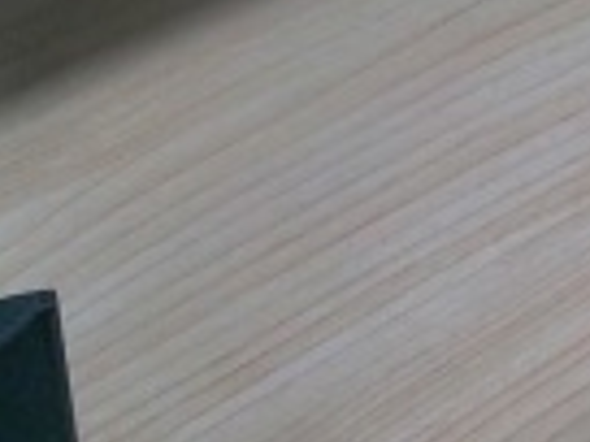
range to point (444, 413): 12.6 cm
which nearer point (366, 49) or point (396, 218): Point (396, 218)
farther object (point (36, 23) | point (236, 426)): Point (36, 23)
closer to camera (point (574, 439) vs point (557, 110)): Point (574, 439)
